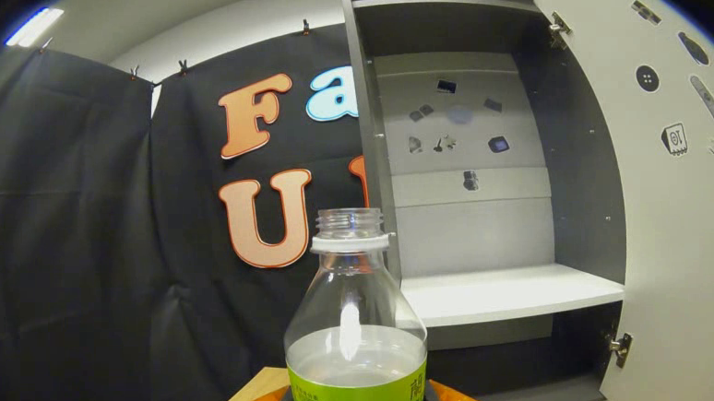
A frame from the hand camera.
Judging by eye, the bottle at (357,371) is 8.6 cm from the camera.
In the real scene, the grey cabinet at (470,195) and the bottle at (357,371) are separated by 56.8 cm, point to point.
Of the two, the point at (471,76) and the point at (385,238), the one nearest the camera is the point at (385,238).
In this image, the grey cabinet at (470,195) is behind the point at (372,124) by roughly 24.3 cm.
